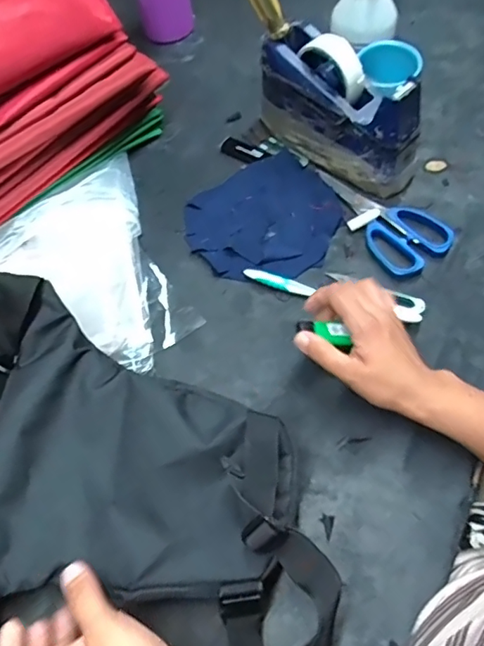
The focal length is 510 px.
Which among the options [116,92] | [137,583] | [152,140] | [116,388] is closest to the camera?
[137,583]

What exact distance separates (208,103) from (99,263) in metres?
0.297

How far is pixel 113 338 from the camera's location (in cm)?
50.7

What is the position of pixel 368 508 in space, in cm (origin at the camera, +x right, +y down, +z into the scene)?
(10.5, 15.3, 41.9)

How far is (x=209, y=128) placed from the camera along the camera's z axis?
66.5 cm

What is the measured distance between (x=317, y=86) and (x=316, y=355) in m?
0.312

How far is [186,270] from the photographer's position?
55.3 centimetres

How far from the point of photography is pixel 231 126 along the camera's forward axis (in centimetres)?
66.5

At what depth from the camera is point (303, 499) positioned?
1.412 ft

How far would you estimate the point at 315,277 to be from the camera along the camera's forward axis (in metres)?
0.538

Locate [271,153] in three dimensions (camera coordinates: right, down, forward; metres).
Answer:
(0.036, -0.206, 0.616)

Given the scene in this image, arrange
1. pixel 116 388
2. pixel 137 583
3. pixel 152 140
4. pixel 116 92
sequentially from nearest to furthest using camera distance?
pixel 137 583, pixel 116 388, pixel 116 92, pixel 152 140

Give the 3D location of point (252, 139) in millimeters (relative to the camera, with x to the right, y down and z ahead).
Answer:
(14, -234, 646)

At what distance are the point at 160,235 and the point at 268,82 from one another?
8.68 inches

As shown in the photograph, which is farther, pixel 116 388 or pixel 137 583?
pixel 116 388

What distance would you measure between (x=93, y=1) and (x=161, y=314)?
0.337m

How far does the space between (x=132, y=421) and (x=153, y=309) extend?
14.2cm

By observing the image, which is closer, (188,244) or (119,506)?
(119,506)

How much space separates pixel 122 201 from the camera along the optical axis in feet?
1.951

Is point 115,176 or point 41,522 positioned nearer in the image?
point 41,522

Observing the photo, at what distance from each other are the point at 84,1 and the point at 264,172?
25.6cm

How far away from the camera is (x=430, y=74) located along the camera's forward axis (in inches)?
27.48

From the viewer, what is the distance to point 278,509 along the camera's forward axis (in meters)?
0.382
